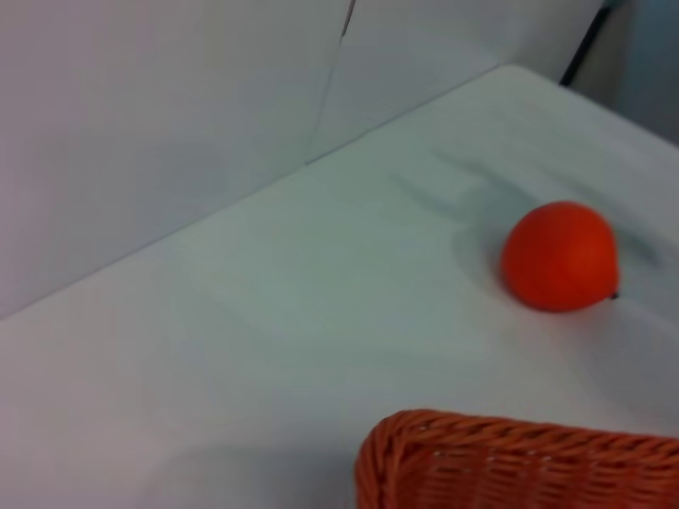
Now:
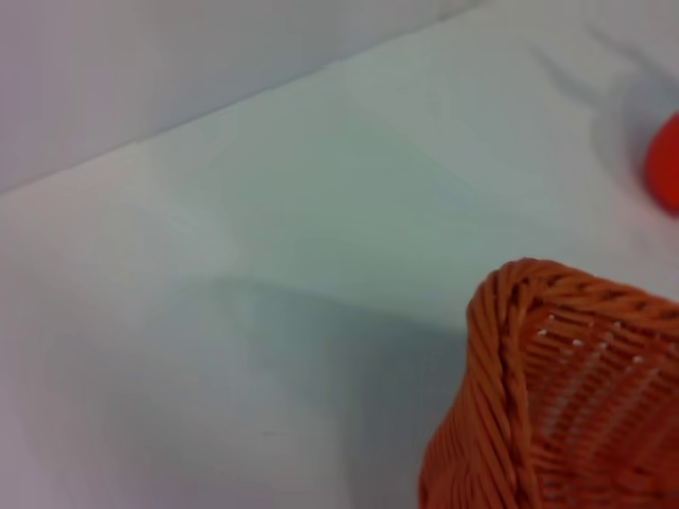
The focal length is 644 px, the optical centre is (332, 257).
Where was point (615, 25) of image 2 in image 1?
[459, 147]
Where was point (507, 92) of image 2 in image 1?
[372, 216]
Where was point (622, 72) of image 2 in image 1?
[470, 186]
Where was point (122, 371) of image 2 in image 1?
out of view
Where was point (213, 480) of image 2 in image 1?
out of view
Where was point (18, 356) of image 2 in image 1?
out of view
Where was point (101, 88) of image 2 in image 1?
out of view
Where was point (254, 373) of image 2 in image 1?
out of view
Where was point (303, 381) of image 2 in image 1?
out of view
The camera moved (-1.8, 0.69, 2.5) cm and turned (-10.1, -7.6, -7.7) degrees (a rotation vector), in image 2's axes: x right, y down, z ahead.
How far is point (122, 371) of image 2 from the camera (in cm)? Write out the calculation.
Match in image 1: out of view, so can't triangulate
Depth by eye ≈ 29.9 cm
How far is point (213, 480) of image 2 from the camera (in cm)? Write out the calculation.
Match in image 1: out of view, so can't triangulate
Depth by eye ≈ 28.1 cm
